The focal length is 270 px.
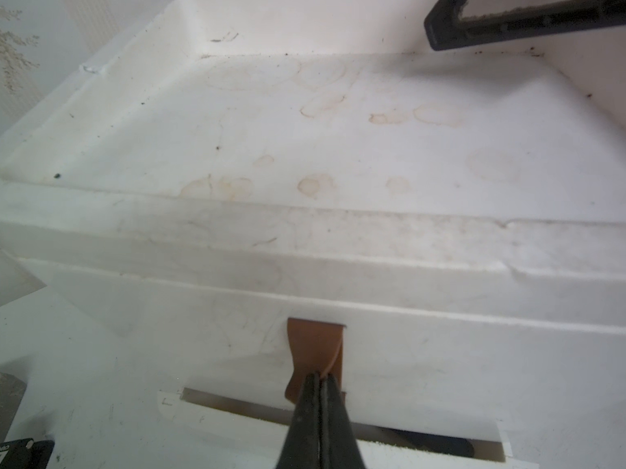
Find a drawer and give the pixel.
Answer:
(401, 461)

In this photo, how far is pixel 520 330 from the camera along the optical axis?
0.258 feet

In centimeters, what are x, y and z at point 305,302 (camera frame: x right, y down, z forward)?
(-0.2, 2.0, 8.7)

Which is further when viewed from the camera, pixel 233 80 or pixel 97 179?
pixel 233 80

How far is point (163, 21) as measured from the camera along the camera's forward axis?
0.165 metres

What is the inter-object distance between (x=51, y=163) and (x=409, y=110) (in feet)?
0.521

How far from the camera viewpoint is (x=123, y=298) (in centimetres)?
10.7

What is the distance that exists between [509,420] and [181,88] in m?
0.245

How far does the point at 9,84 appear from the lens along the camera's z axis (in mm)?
287

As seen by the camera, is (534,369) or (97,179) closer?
(534,369)

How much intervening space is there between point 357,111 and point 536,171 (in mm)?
79

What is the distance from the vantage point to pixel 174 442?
10.19 inches

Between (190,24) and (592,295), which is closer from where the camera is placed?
(592,295)

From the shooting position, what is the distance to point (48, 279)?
0.353ft

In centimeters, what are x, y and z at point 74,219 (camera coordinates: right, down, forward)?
(-7.4, -0.4, 8.8)

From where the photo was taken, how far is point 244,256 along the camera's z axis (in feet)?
0.256

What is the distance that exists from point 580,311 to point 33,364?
47.3 centimetres

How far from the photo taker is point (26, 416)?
0.285 m
